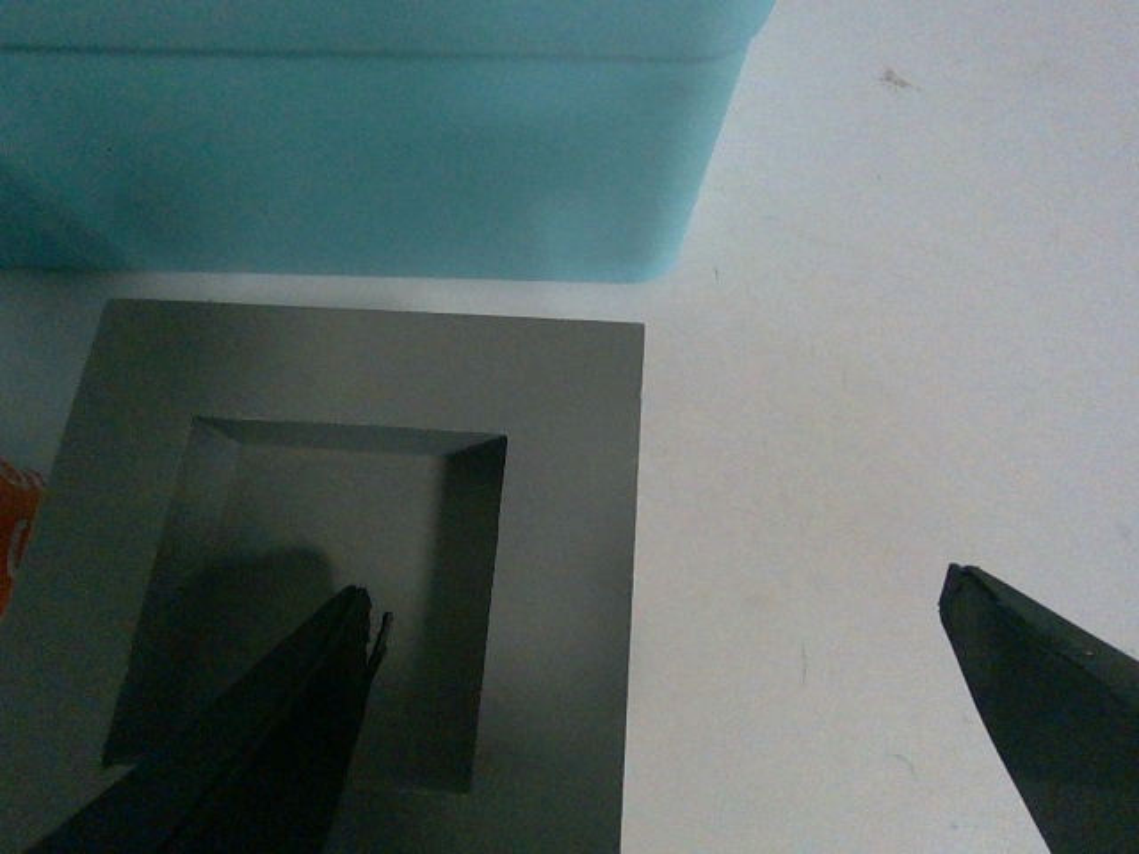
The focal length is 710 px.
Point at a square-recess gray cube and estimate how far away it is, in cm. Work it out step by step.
Location: (554, 536)
Edge pixels: (21, 574), (630, 602)
Apparent span = √((630 - 21)² + (602 - 574)²) = 610 px
Physical span ≈ 9.3 cm
Depth = focal length × physical span / apparent span = 710 × 9.3 / 610 = 10.8 cm
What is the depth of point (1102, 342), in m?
0.20
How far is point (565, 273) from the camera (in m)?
0.20
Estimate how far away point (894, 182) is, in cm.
22.0
